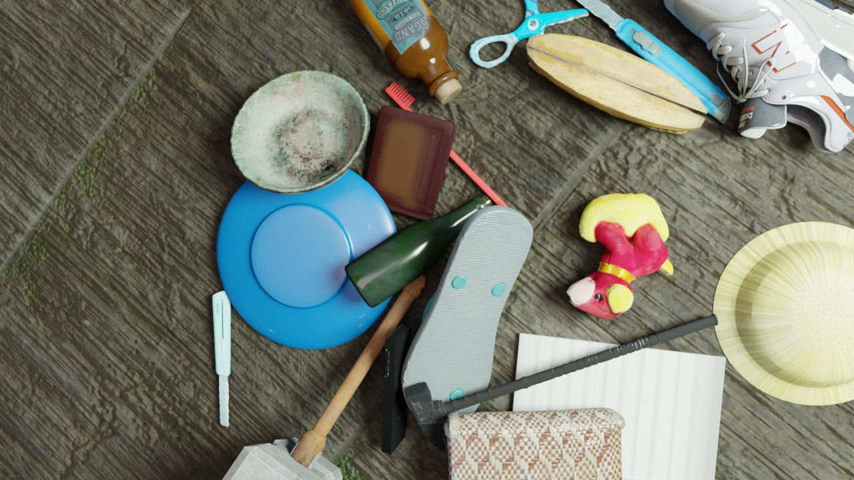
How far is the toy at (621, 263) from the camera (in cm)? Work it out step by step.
Edges: (615, 193), (615, 318)
Real span parallel to the image plane: about 12.9 cm
Span in the image = 318 - 193 = 125 px
Focal length: about 610 px
Distance from the camera = focal length * real span / span in the image = 610 * 12.9 / 125 = 63.0 cm
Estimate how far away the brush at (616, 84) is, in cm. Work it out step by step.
Edges: (530, 38), (702, 125)
Real span parallel to the image plane: about 20.0 cm
Span in the image = sqrt((702 - 530)^2 + (125 - 38)^2) = 193 px
Distance from the camera = focal length * real span / span in the image = 610 * 20.0 / 193 = 63.2 cm
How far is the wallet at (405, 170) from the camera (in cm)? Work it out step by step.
Edges: (419, 113), (394, 213)
Real span parallel to the image plane: about 11.5 cm
Span in the image = sqrt((419 - 394)^2 + (213 - 113)^2) = 103 px
Distance from the camera = focal length * real span / span in the image = 610 * 11.5 / 103 = 68.1 cm
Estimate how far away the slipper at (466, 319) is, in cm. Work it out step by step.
Edges: (495, 205), (425, 431)
Real span parallel to the image plane: about 24.6 cm
Span in the image = sqrt((495 - 425)^2 + (431 - 205)^2) = 237 px
Distance from the camera = focal length * real span / span in the image = 610 * 24.6 / 237 = 63.3 cm
